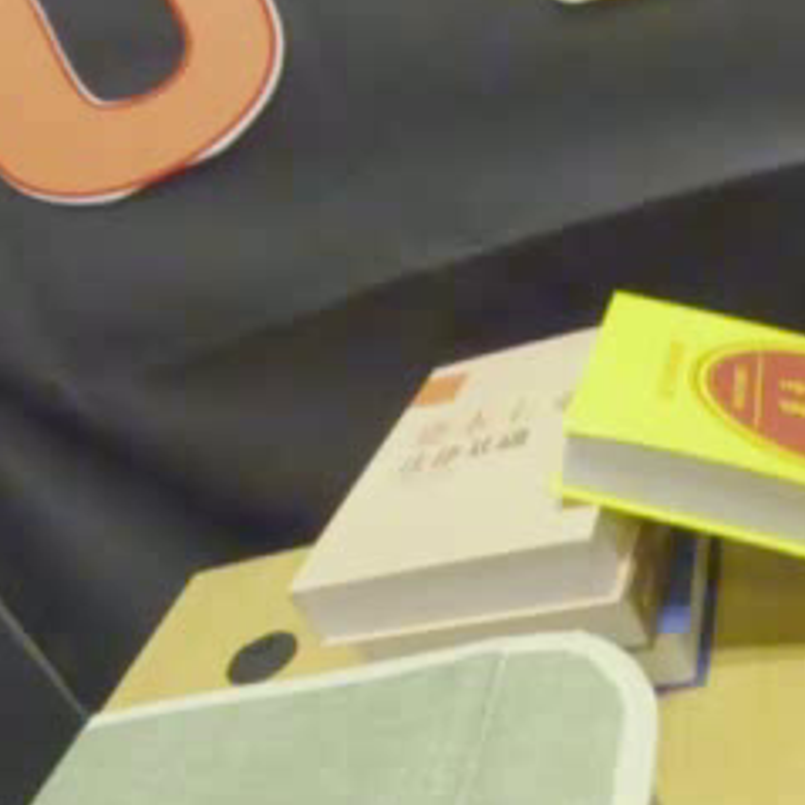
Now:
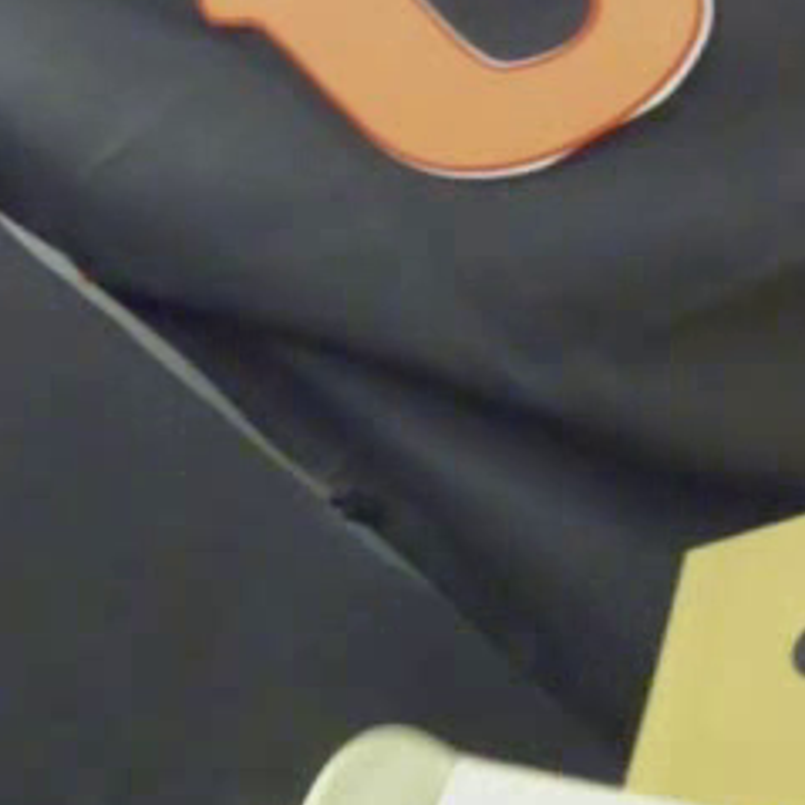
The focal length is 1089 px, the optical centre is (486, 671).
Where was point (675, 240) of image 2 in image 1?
[207, 276]
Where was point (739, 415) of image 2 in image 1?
[246, 446]
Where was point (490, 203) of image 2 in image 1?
[68, 226]
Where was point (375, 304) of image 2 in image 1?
out of view
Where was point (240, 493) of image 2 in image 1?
out of view
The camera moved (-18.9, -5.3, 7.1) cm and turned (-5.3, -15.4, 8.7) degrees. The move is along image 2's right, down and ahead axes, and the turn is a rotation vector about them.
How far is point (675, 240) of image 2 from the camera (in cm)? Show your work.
Same point in image 1: (207, 276)
Lens distortion: too large to triangulate
Depth by eye ≈ 67.2 cm
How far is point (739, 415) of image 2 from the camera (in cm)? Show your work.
Same point in image 1: (246, 446)
Lens distortion: too large to triangulate
Depth by eye ≈ 77.4 cm
